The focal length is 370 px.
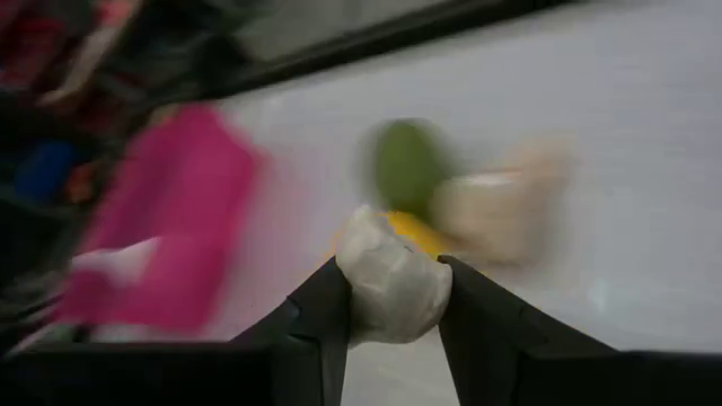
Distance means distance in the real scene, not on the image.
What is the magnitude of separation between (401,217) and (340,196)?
0.095m

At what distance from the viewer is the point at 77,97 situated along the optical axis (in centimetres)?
261.4

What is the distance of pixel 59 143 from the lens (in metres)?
2.428

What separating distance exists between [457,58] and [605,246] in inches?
6.53

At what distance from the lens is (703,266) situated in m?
0.133

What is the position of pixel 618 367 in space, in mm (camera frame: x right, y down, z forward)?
(28, 18, 40)

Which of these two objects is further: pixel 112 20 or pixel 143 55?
pixel 143 55

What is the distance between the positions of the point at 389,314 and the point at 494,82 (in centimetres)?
19.5

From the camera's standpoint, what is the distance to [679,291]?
0.134 m

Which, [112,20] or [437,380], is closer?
[437,380]

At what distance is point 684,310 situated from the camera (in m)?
0.131

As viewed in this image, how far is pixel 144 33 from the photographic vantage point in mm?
3110

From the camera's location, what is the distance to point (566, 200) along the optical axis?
173mm

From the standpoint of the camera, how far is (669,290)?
0.136m

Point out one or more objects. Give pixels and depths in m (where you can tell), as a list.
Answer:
- pale garlic bulb (388,285): 0.083 m
- yellow fruit (420,230): 0.172 m
- pink basket (169,214)

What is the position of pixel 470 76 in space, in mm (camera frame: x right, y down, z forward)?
(72, -86, 246)

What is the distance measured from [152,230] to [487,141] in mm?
317
